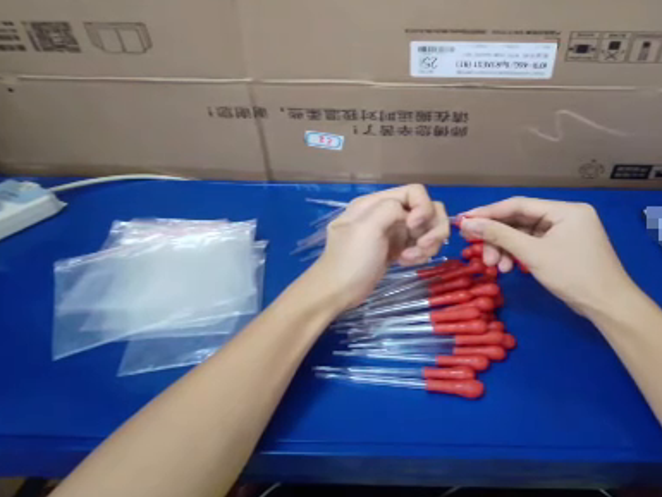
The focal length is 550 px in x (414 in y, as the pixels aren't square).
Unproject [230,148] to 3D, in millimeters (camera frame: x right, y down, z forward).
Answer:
(-117, -158, 655)

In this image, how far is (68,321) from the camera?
505 mm

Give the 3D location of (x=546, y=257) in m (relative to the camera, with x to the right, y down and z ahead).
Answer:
(0.154, 0.009, 0.379)

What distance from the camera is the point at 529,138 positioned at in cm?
57.7

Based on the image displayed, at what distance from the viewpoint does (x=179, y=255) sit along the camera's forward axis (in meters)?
0.556

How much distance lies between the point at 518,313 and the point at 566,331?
0.137ft

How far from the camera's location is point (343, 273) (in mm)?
391

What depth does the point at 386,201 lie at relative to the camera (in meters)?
0.408

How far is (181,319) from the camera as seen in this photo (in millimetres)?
484

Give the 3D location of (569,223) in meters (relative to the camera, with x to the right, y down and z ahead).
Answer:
(0.173, -0.023, 0.379)

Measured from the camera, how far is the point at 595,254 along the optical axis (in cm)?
37.4

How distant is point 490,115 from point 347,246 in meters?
0.297

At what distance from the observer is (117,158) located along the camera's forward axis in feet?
2.289

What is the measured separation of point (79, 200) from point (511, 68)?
513 mm

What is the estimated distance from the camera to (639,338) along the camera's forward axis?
1.150 ft
